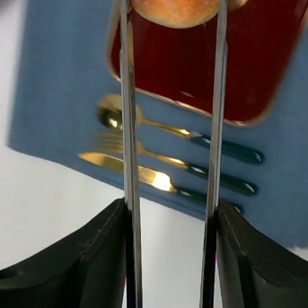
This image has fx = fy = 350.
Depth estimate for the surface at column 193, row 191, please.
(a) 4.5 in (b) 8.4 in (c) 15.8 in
c
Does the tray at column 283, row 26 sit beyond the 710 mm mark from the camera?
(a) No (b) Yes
a
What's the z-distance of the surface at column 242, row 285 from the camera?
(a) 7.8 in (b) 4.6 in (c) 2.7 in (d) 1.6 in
c
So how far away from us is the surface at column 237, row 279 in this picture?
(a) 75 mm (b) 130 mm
a
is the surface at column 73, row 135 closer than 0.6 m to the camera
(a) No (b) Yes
b
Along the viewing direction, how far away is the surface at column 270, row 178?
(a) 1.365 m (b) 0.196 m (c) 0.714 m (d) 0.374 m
d
